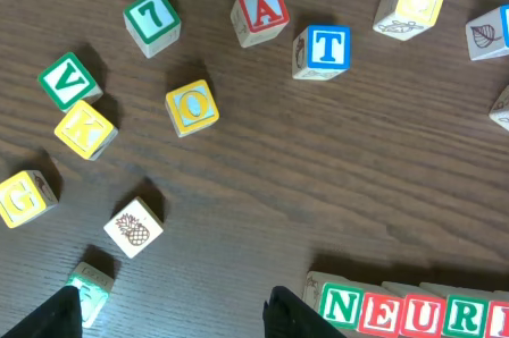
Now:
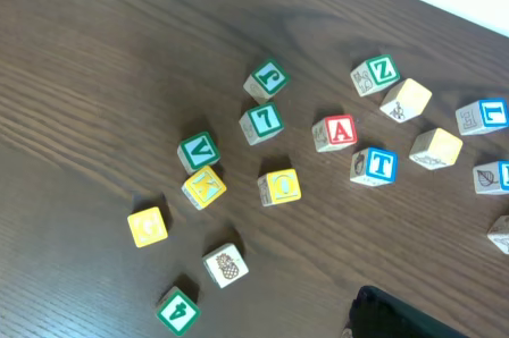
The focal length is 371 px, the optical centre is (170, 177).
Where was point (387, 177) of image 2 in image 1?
[340, 63]
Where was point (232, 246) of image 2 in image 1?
[135, 202]
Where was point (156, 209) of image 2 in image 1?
[24, 173]
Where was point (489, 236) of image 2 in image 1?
[492, 116]
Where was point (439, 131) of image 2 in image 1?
out of view
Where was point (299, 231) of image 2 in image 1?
[232, 161]
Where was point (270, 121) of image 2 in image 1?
[160, 18]
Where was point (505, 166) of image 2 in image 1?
out of view
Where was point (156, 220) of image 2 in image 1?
[26, 188]
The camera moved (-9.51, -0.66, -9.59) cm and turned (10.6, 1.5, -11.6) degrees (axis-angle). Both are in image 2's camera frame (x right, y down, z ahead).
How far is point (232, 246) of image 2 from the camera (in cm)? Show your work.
Same point in image 1: (135, 202)
Lens distortion: small
Corrected for the turn = (135, 202) rotated by (-10.6, -1.5, 11.6) degrees = (113, 263)
Parallax in x = 113 - 232 = -119 px
Pixels from centre = 113 - 170 = -57 px
Depth = (focal length * move right - pixels from centre * move ahead) / parallax = (371 * (-9.51) - (-57) * (-9.59)) / (-119) = (-3528.21 - 546.63) / (-119) = -4074.84 / (-119) = 34.2 cm
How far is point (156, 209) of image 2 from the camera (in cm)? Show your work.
Same point in image 1: (24, 173)
Lens distortion: small
Corrected for the turn = (24, 173) rotated by (-10.6, -1.5, 11.6) degrees = (8, 211)
Parallax in x = 8 - 156 = -148 px
Pixels from centre = 8 - 170 = -162 px
Depth = (focal length * move right - pixels from centre * move ahead) / parallax = (371 * (-9.51) - (-162) * (-9.59)) / (-148) = (-3528.21 - 1553.58) / (-148) = -5081.79 / (-148) = 34.3 cm
